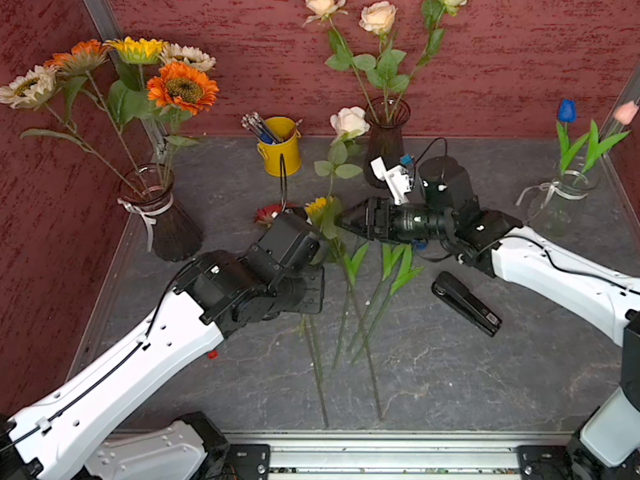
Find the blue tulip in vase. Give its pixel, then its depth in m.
(566, 108), 0.883 m
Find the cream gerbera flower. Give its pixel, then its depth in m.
(173, 52), 0.798 m
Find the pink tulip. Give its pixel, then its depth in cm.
(599, 144), 92.0 cm
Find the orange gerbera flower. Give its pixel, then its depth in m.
(86, 56), 0.746 m
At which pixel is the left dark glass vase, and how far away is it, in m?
(147, 188), 0.905 m
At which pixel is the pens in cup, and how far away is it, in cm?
(252, 121), 102.4 cm
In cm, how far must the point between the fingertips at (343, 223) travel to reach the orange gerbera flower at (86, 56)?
49.2
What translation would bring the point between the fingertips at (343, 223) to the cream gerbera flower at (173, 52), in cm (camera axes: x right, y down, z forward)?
-29.1, -29.1, 1.6
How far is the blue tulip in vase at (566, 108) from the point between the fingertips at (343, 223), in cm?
47.8
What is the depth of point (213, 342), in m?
0.480
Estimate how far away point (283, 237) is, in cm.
54.4
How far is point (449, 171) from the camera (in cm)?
64.4
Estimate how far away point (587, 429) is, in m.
0.642
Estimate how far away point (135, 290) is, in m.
0.969
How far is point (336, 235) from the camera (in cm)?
100.9
